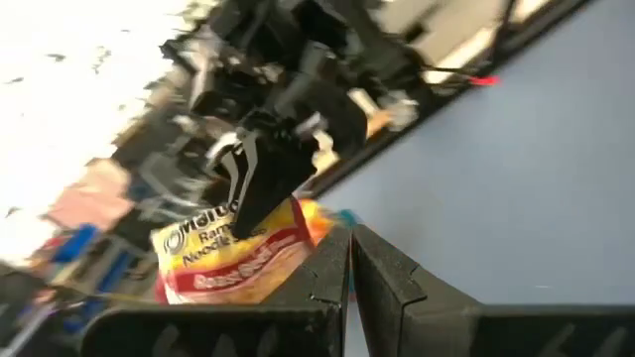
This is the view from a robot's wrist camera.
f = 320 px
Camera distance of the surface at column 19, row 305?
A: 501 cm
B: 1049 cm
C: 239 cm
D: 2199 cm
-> C
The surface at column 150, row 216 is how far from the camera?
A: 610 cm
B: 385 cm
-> B
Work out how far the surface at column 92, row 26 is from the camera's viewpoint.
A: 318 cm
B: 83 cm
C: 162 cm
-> A
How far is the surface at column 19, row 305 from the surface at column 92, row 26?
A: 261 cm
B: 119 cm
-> A
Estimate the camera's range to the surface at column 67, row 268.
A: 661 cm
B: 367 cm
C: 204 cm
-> B
